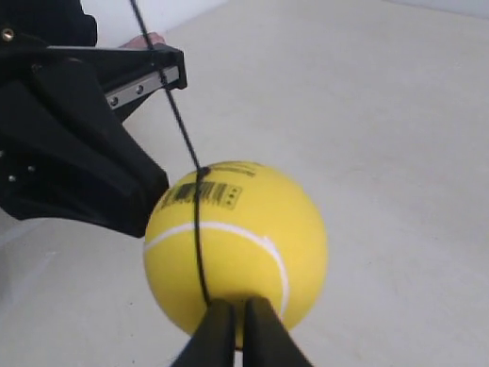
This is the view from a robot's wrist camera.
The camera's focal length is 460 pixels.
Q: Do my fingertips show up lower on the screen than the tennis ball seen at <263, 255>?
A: yes
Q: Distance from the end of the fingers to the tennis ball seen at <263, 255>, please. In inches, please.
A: 0.8
